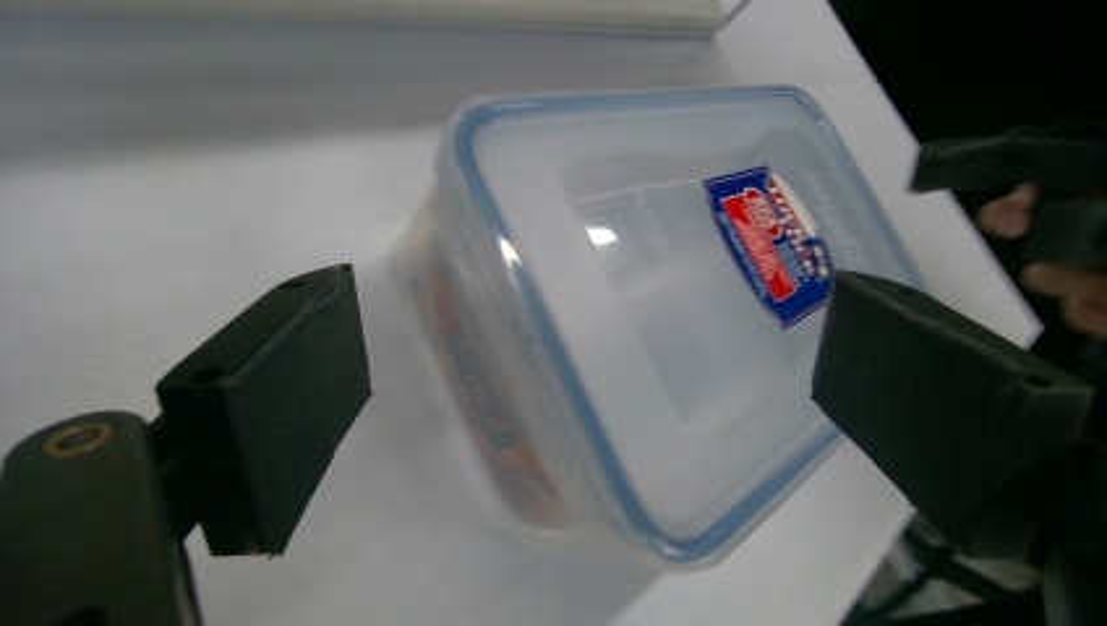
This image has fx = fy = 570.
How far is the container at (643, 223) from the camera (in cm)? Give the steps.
True size ~ 12.3 cm
Edges: (565, 97), (772, 510)
Size in pixels = sqrt((772 - 565)**2 + (510 - 97)**2) = 462 px
Depth = focal length * true size / size in pixels = 570 * 12.3 / 462 = 15.2 cm
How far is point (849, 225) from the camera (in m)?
0.219
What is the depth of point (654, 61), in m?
0.324
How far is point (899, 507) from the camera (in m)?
0.293
